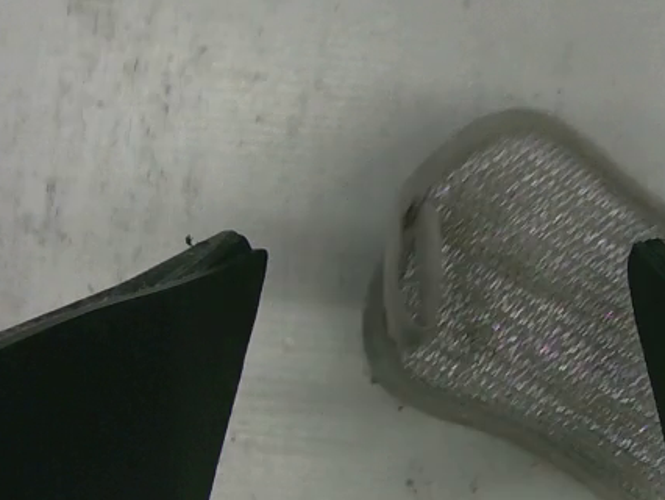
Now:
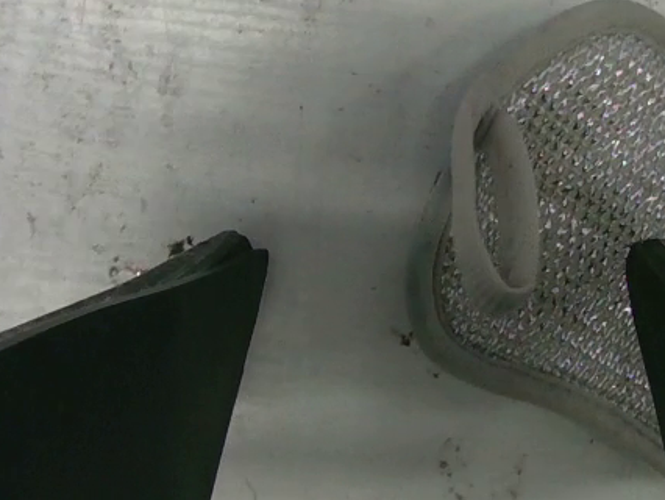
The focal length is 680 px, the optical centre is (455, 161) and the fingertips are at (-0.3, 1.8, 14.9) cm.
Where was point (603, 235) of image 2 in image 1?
[520, 289]
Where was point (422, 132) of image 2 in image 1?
[378, 214]
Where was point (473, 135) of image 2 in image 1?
[404, 216]
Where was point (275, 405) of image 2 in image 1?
[271, 431]
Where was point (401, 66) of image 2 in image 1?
[361, 165]
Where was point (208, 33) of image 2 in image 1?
[217, 147]
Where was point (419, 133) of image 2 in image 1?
[376, 216]
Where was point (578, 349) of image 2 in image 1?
[506, 382]
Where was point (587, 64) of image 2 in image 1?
[496, 158]
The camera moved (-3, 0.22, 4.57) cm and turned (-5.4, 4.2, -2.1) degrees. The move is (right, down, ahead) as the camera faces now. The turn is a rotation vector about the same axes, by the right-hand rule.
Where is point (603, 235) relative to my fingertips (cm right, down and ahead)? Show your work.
Match in image 1: (520, 289)
Lens distortion: small
Corrected for the turn = (520, 289) rotated by (5.4, -4.2, 2.1) degrees = (466, 225)
Parallax in x = 466 - 603 = -137 px
Pixels from centre = 466 - 455 = 11 px
Depth = (focal length × move right - pixels from centre × move ahead) / parallax = (680 × (-3) - 11 × 4.57) / (-137) = (-2040 - 50.27) / (-137) = -2090.27 / (-137) = 15.3 cm
Right of the camera = (x - centre x) × depth / focal length = (603 - 455) × 15.3 / 680 = 3.3 cm
Down from the camera = (y - centre y) × depth / focal length = (235 - 161) × 15.3 / 680 = 1.7 cm
Offset = (right, down, depth) - fingertips = (3.3, 1.7, 15.3) - (-0.3, 1.8, 14.9) = (3.6, -0.1, 0.4) cm
Would the fingertips close on that exact spot? maybe
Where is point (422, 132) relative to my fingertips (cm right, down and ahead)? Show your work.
Match in image 1: (378, 214)
Lens distortion: small
Corrected for the turn = (378, 214) rotated by (5.4, -4.2, 2.1) degrees = (327, 146)
Parallax in x = 327 - 422 = -95 px
Pixels from centre = 327 - 455 = -128 px
Depth = (focal length × move right - pixels from centre × move ahead) / parallax = (680 × (-3) - (-128) × 4.57) / (-95) = (-2040 - (-584.96)) / (-95) = -1455.04 / (-95) = 15.3 cm
Right of the camera = (x - centre x) × depth / focal length = (422 - 455) × 15.3 / 680 = -0.7 cm
Down from the camera = (y - centre y) × depth / focal length = (132 - 161) × 15.3 / 680 = -0.7 cm
Offset = (right, down, depth) - fingertips = (-0.7, -0.7, 15.3) - (-0.3, 1.8, 14.9) = (-0.4, -2.5, 0.4) cm
Would the fingertips close on that exact spot? no
